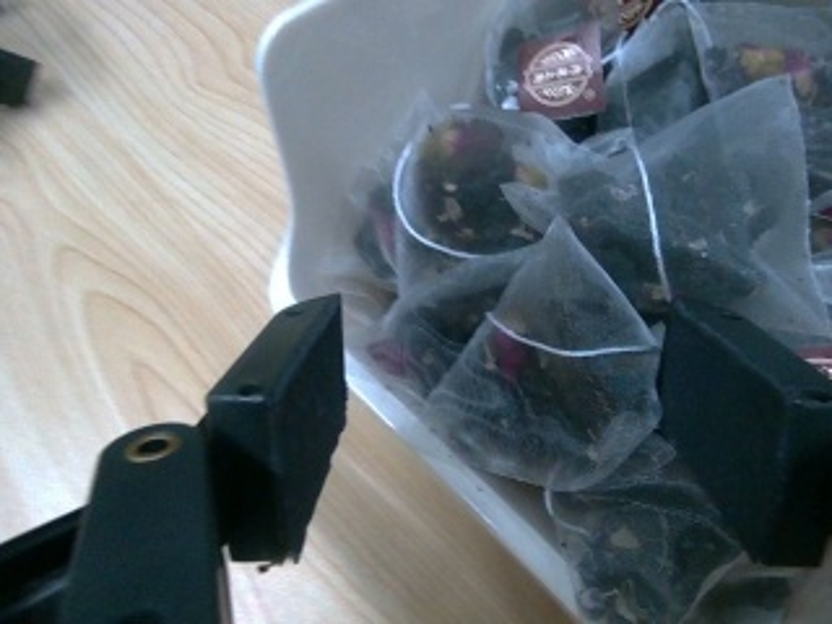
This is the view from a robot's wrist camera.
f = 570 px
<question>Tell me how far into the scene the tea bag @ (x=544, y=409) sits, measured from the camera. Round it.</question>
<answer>It's about 11 centimetres away.</answer>
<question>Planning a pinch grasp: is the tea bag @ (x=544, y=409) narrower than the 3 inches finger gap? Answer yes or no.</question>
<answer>yes</answer>
